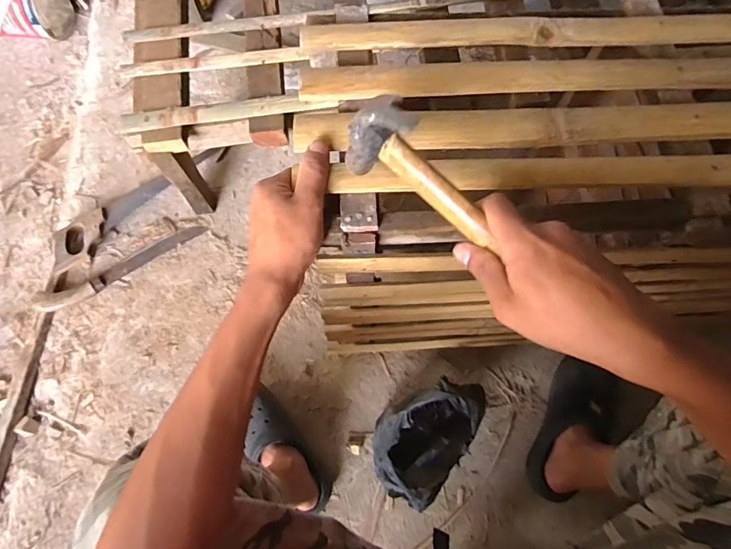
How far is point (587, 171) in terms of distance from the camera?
15.45 inches

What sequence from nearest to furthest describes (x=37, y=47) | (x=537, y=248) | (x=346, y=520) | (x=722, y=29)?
(x=537, y=248) < (x=722, y=29) < (x=346, y=520) < (x=37, y=47)

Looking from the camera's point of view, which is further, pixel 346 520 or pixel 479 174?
pixel 346 520

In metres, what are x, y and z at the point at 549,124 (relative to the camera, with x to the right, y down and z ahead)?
(0.163, -0.133, 0.400)

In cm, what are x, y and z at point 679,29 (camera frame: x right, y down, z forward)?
(30.2, -23.5, 43.4)

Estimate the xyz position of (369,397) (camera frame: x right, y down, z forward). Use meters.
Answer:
(0.009, 0.244, 0.897)

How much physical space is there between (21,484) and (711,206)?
114.5cm

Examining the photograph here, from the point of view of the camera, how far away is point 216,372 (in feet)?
1.072

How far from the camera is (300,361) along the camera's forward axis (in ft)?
3.006

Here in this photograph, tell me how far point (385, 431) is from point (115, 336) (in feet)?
1.935

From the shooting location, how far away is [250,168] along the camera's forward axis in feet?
3.405

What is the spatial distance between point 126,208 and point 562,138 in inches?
36.75

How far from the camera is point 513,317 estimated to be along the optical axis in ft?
0.993

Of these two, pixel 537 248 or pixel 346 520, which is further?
pixel 346 520

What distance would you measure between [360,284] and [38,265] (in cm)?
92.4

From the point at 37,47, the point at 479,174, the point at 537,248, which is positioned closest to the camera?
the point at 537,248

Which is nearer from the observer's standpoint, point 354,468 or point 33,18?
point 354,468

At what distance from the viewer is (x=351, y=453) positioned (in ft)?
2.818

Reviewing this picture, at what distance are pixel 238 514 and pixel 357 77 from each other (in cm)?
40.0

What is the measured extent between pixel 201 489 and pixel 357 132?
270mm

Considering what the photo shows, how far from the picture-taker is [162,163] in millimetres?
823

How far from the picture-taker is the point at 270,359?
0.924 m

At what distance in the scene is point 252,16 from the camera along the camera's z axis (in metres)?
0.787
